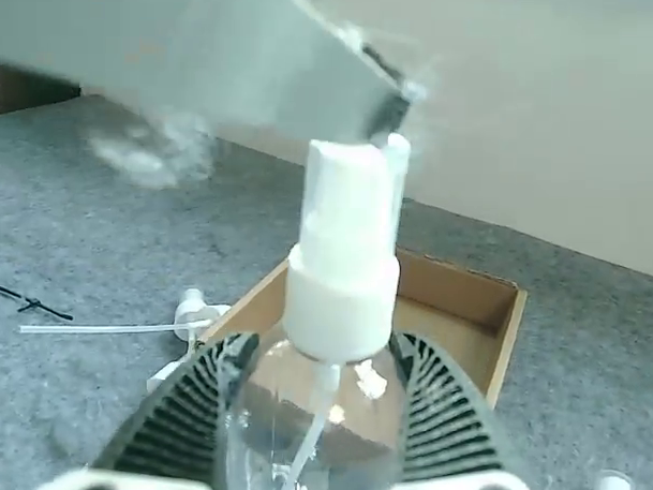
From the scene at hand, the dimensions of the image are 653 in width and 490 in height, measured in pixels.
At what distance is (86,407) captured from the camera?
0.273m

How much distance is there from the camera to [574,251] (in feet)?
1.476

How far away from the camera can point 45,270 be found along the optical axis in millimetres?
375

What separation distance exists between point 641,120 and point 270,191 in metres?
0.340

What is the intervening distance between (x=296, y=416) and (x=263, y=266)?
304 millimetres

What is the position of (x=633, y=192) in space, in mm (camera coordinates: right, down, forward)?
(260, -45, 404)

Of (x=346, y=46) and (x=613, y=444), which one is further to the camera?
(x=613, y=444)

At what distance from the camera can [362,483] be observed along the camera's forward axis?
95 millimetres

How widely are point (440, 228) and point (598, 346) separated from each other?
0.176m

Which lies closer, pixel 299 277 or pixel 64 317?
pixel 299 277

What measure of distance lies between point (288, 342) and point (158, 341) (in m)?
0.242

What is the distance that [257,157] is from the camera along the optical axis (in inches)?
22.92

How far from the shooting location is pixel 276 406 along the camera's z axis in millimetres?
100

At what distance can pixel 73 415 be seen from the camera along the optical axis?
26.8cm

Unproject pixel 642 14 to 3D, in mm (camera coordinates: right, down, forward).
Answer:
(234, -171, 350)

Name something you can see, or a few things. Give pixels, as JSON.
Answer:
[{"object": "clear bottle", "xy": [307, 425]}]

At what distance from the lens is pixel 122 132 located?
61.8cm

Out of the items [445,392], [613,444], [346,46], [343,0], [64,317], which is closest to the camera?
[346,46]
